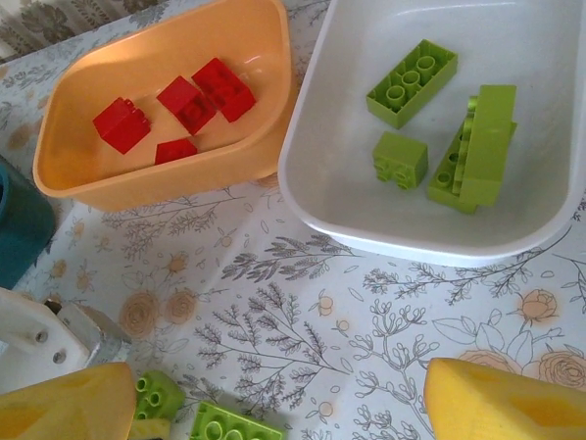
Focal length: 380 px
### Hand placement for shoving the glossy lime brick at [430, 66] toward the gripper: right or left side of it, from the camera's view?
right

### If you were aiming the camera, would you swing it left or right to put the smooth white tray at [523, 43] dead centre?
right

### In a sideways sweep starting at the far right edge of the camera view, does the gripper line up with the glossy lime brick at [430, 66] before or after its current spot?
before

